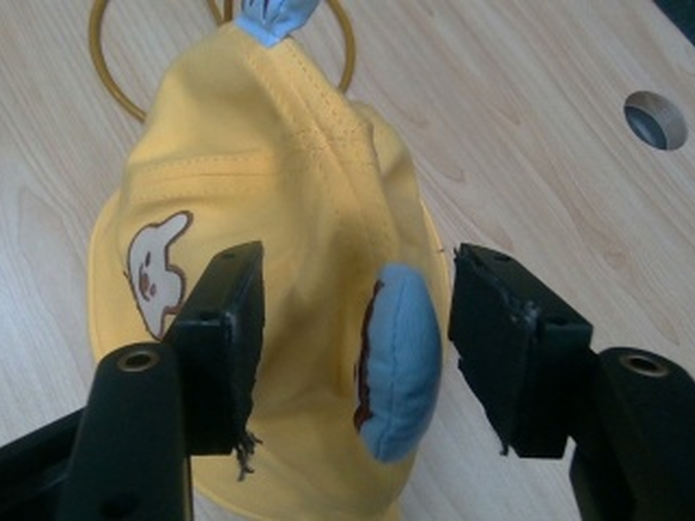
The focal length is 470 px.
the spot at column 598, row 153 z distance from camera = 33 cm
the spot at column 77, row 248 camera depth = 23 cm
the spot at column 42, row 309 depth estimate = 21 cm
